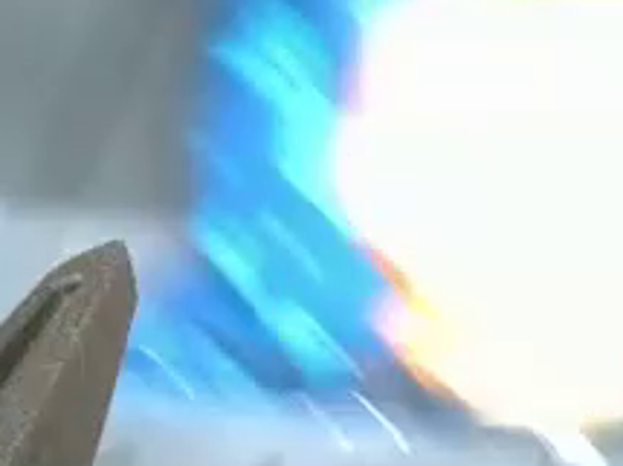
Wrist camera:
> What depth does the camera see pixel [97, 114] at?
approximately 12.3 inches
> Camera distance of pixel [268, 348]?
approximately 8.8 inches
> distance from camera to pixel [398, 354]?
approximately 8.2 inches
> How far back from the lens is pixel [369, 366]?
approximately 8.3 inches
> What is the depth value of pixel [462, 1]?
approximately 8.1 inches
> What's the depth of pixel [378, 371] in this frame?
approximately 8.3 inches
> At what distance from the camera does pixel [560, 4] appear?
approximately 7.9 inches
